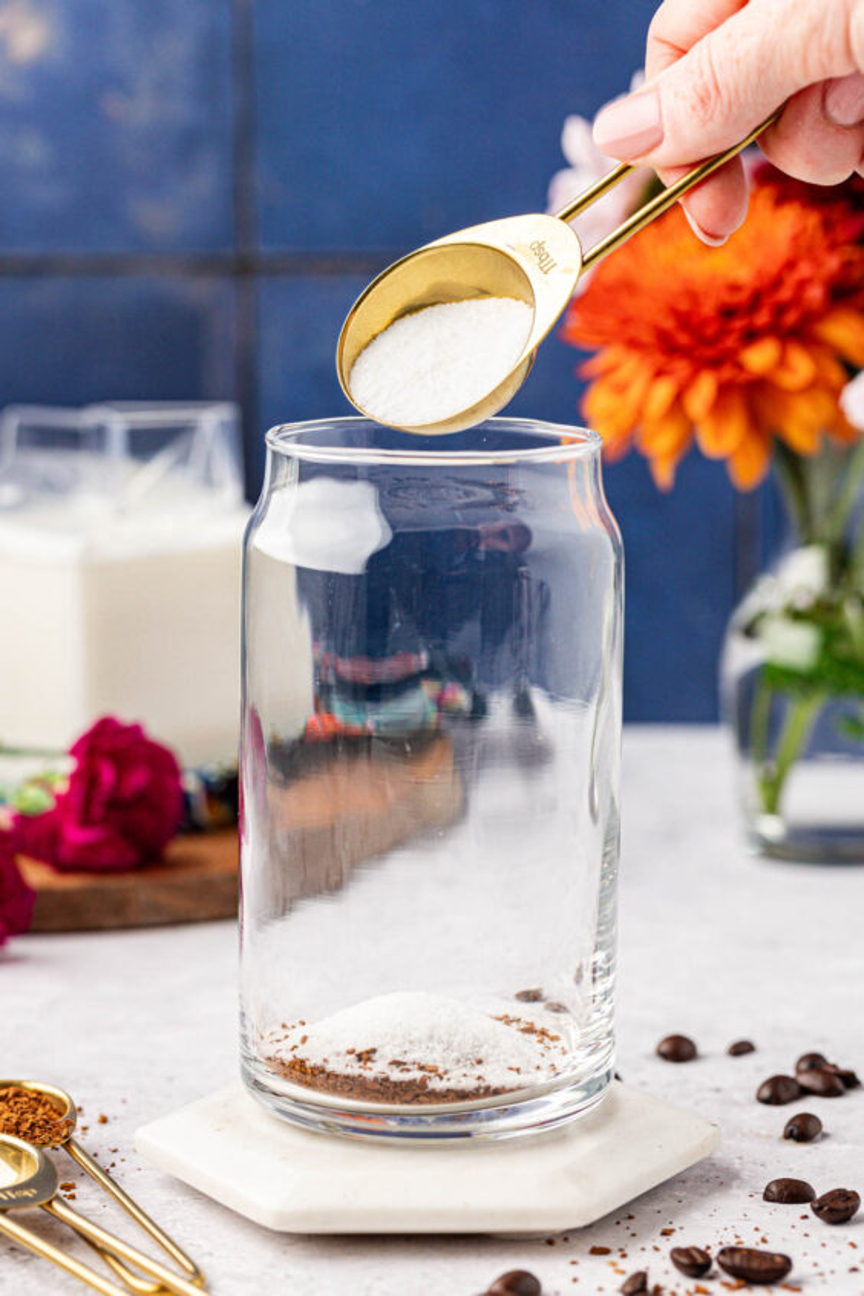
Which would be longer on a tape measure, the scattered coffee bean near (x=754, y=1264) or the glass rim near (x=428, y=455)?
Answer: glass rim
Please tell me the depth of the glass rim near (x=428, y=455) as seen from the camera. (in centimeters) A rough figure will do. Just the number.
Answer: 46
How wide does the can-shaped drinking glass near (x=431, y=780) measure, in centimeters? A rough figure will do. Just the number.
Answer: 7
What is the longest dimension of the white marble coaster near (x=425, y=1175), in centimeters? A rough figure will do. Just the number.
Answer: 10
